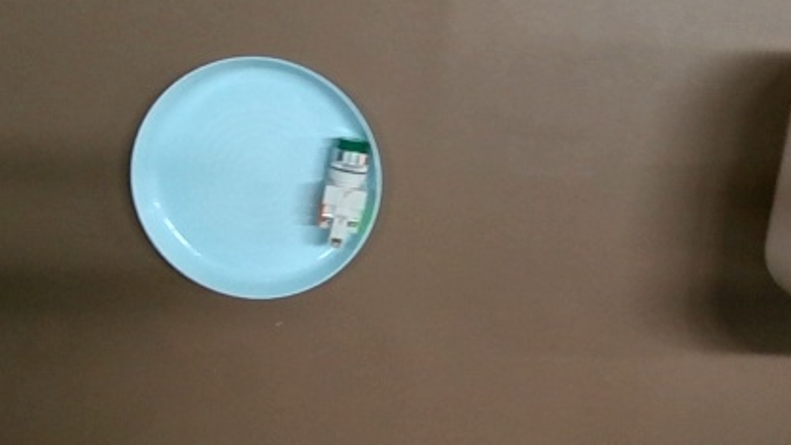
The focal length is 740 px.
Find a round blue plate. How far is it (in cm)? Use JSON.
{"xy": [233, 146], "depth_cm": 55.6}
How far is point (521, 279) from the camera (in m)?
0.605
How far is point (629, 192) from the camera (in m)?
0.594
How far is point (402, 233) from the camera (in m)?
0.586
